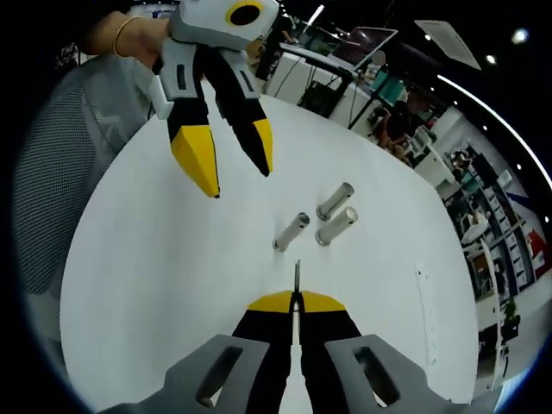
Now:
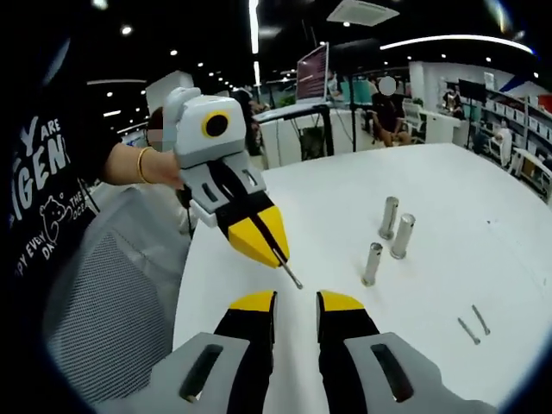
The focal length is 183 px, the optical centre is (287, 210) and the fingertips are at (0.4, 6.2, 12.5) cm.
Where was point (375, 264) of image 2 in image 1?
[294, 234]
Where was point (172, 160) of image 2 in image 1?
[162, 29]
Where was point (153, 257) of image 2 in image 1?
[106, 125]
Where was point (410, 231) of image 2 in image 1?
[346, 227]
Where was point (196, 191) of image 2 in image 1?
[167, 68]
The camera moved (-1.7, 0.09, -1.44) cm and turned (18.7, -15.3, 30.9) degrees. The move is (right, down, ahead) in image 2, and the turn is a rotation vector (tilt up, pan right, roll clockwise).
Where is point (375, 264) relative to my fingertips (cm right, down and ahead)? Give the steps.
Match in image 1: (294, 234)
Lens distortion: too large to triangulate
Depth by eye ~ 17.3 cm
Right of the camera ~ 9.4 cm
Down from the camera ~ 5.8 cm
From the fingertips = (right, down, depth) - fingertips = (9.4, 5.8, 17.3) - (0.4, 6.2, 12.5) = (9.0, -0.4, 4.8) cm
Would the fingertips close on that exact spot? no
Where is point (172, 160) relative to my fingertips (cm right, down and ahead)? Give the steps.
Match in image 1: (162, 29)
Lens distortion: too large to triangulate
Depth by eye ~ 19.5 cm
Right of the camera ~ -14.8 cm
Down from the camera ~ -6.4 cm
From the fingertips = (right, down, depth) - fingertips = (-14.8, -6.4, 19.5) - (0.4, 6.2, 12.5) = (-15.2, -12.6, 7.0) cm
Would the fingertips close on that exact spot? no
